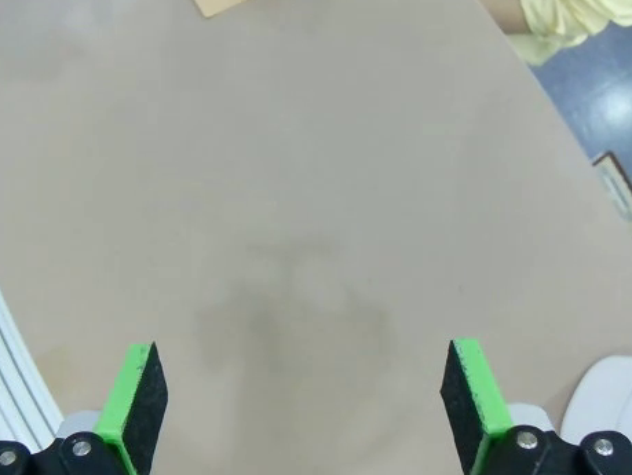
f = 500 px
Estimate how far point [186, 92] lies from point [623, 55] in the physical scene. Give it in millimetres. roughly 1772 mm
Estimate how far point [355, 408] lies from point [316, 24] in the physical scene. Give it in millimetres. roughly 380 mm
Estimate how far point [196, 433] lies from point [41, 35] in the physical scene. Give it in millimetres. roughly 445 mm
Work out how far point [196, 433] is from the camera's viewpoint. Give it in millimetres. Roughly 426 mm.
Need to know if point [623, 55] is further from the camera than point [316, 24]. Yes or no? yes
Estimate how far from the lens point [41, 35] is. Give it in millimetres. About 463 mm from the camera.
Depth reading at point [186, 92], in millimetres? 465 mm from the camera.
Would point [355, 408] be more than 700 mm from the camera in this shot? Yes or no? no
